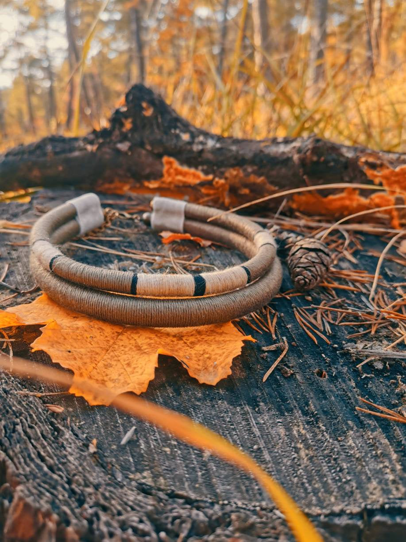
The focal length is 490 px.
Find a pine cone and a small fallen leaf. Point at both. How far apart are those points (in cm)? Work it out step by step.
Pine cone: at (308, 263), depth: about 28.2 cm
Small fallen leaf: at (182, 237), depth: about 32.3 cm
Difference across the image: about 7.7 cm
Depth difference = 32.3 - 28.2 = 4.1 cm
Straight-line distance = sqrt(difference across the image^2 + depth difference^2) = sqrt(7.7^2 + 4.1^2) = 8.7 cm
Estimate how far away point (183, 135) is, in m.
0.38
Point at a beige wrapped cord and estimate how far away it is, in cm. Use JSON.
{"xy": [158, 312], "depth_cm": 23.7}
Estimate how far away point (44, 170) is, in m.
0.40
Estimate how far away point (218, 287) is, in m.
0.25
